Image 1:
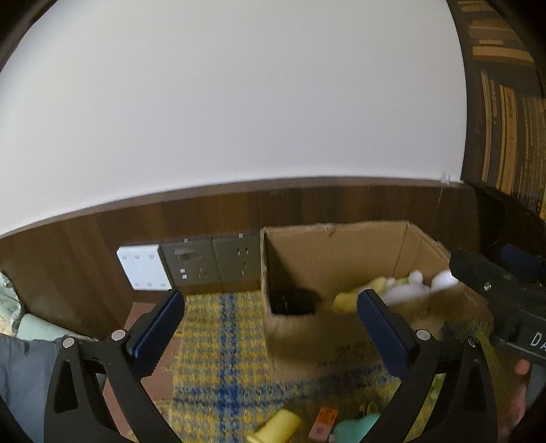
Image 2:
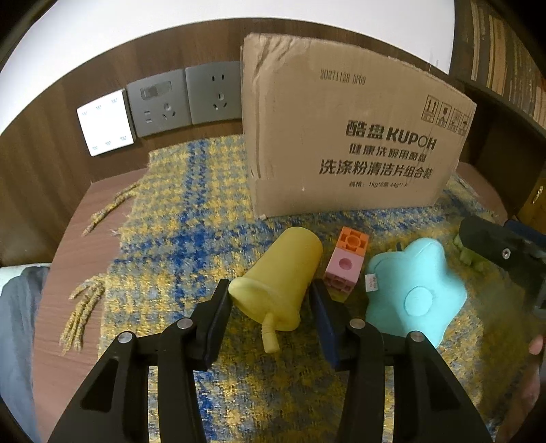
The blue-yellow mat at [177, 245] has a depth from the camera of 6.5in.
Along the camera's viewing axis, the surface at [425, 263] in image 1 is 9.4in out.
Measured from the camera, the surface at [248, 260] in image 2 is 6.2in away.
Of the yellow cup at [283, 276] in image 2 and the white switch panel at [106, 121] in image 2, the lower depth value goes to the yellow cup.
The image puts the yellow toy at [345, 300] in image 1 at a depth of 10.4in.
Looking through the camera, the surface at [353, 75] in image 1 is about 9.3in away.
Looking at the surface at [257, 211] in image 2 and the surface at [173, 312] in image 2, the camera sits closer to the surface at [173, 312] in image 2.
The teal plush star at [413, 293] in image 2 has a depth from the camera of 4.0in.
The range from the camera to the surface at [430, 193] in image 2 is 7.6in.
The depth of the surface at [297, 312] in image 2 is 3.6in.
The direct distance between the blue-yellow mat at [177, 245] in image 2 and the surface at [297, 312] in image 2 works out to 4.7in.
